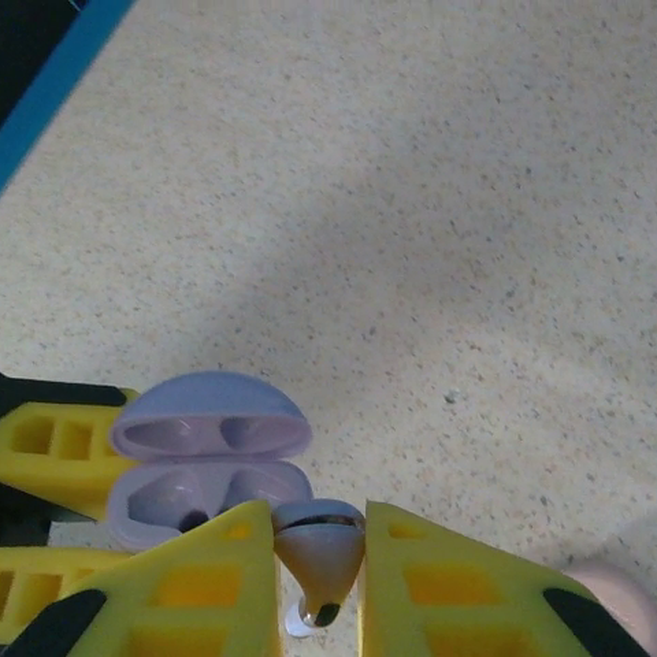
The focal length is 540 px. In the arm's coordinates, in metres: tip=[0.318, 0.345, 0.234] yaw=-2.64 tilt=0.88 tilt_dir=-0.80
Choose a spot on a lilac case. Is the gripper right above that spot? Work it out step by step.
Lilac case: at (208, 434)
Where the gripper would land: (320, 533)
Gap right in the picture ≈ -0.033 m
Gap up in the picture ≈ 0.021 m
Picture right, in the arm's axes = (cos(yaw), sin(yaw)) = (cos(-2.64), sin(-2.64)) = (-0.877, -0.481)
Picture up, in the arm's axes = (-sin(yaw), cos(yaw)) = (0.481, -0.877)
Move = gap right × picture right + gap up × picture up = -0.033 × (-0.877, -0.481) + 0.021 × (0.481, -0.877) = (0.039, -0.003) m
Target = tip + move = (0.318, 0.345) + (0.039, -0.003) = (0.357, 0.342) m
Distance to move = √(0.039² + (-0.003)²) = 0.039 m
Lined up (within 0.02 m)? 0.039 ≥ 0.02, so no
